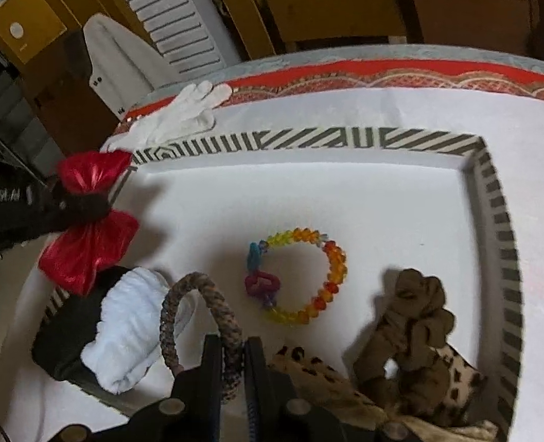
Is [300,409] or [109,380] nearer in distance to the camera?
[300,409]

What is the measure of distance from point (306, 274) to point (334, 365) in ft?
0.21

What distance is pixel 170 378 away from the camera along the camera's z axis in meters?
0.18

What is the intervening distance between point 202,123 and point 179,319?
235 mm

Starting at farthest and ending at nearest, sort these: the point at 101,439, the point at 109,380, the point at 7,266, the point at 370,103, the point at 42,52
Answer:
the point at 7,266, the point at 42,52, the point at 370,103, the point at 109,380, the point at 101,439

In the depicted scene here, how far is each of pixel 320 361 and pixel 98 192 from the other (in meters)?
0.18

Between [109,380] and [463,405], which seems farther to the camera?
[109,380]

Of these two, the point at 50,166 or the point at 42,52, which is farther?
the point at 50,166

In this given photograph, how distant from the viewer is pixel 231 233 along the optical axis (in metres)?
0.24

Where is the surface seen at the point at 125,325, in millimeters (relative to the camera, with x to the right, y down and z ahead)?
(-91, 65, 174)

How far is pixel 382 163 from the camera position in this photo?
0.24 metres

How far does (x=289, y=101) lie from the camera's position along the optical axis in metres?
0.34

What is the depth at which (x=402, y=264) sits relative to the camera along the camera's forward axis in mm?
191

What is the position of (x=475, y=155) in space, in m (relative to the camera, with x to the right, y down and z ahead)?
(0.154, -0.054, 0.198)

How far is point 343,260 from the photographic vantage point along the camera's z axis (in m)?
0.20

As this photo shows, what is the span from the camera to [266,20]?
791 mm

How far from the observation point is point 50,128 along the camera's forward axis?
0.85 m

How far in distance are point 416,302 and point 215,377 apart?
0.374ft

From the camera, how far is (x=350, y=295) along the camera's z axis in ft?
0.62

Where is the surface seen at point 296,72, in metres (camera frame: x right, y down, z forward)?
(0.037, -0.195, 0.380)

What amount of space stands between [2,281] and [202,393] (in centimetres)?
251.5

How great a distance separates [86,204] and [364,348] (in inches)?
7.46

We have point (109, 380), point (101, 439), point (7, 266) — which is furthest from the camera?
point (7, 266)
